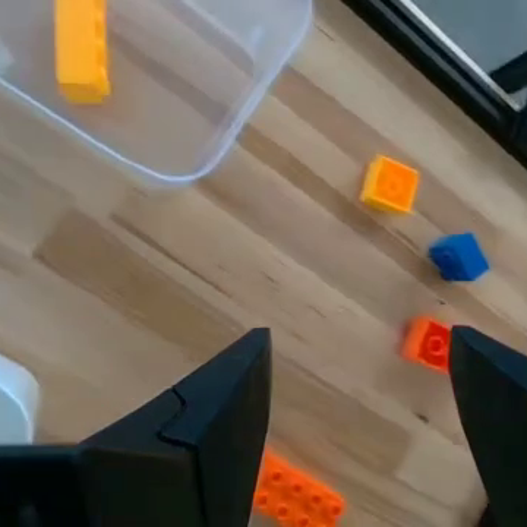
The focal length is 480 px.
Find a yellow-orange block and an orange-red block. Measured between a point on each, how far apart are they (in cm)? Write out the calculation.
Yellow-orange block: at (82, 73), depth ≈ 26.2 cm
Orange-red block: at (426, 341), depth ≈ 34.5 cm
Gap in the image plane ≈ 26.5 cm
Depth gap = 34.5 - 26.2 = 8.3 cm
Distance = sqrt(gap in the image plane^2 + depth gap^2) = sqrt(26.5^2 + 8.3^2) = 27.8 cm
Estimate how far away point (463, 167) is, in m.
0.392
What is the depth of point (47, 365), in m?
0.276
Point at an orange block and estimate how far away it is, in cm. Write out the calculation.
Position in the image: (391, 180)
Opposite edges: (365, 177), (415, 194)
Apparent span = sqrt((415 - 365)^2 + (194 - 177)^2) = 53 px
Physical span ≈ 3.8 cm
Depth = focal length * physical span / apparent span = 480 * 3.8 / 53 = 34.4 cm
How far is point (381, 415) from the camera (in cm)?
35.3
